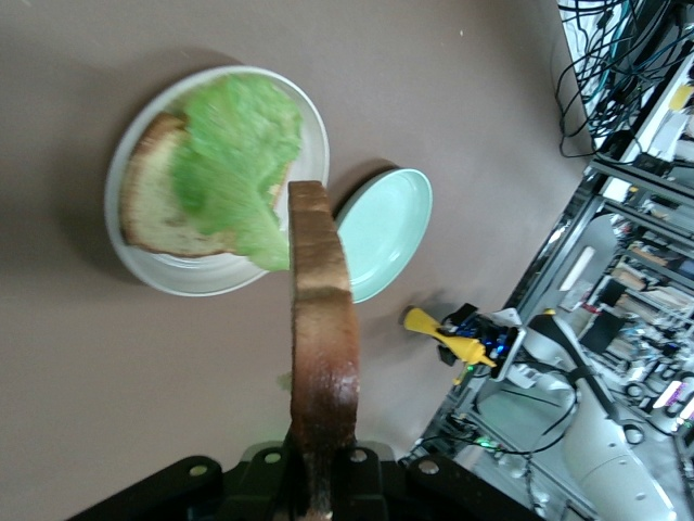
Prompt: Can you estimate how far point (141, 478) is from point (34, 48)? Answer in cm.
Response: About 45.6 cm.

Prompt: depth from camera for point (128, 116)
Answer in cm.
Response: I'd estimate 28.3 cm.

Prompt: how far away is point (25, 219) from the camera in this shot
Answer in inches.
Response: About 10.6 in from the camera.

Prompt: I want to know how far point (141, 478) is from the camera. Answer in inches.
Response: 19.2 in.

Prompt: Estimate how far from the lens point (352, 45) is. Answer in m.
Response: The depth is 0.391 m.

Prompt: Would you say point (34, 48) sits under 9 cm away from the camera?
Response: nope

